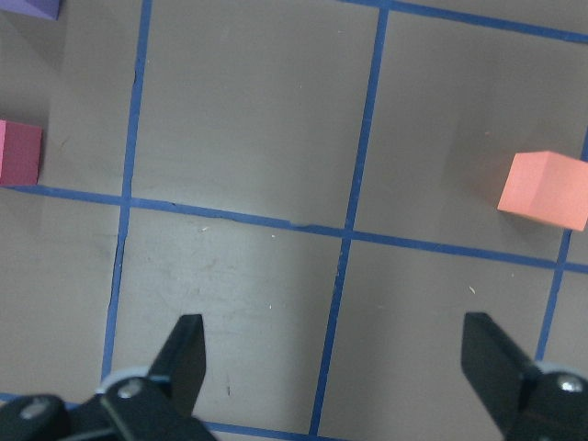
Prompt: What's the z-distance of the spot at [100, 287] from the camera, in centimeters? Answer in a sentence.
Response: The spot at [100, 287] lies at roughly 46.6 centimeters from the camera.

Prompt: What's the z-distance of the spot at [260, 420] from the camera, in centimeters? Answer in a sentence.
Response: The spot at [260, 420] lies at roughly 48.8 centimeters from the camera.

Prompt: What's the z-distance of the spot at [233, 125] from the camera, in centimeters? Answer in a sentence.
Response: The spot at [233, 125] lies at roughly 45.0 centimeters from the camera.

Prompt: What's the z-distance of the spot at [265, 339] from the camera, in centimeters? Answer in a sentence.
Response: The spot at [265, 339] lies at roughly 47.7 centimeters from the camera.

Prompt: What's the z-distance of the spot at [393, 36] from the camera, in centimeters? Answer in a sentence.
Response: The spot at [393, 36] lies at roughly 44.5 centimeters from the camera.

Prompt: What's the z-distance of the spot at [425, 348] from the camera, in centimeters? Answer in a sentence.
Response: The spot at [425, 348] lies at roughly 48.4 centimeters from the camera.

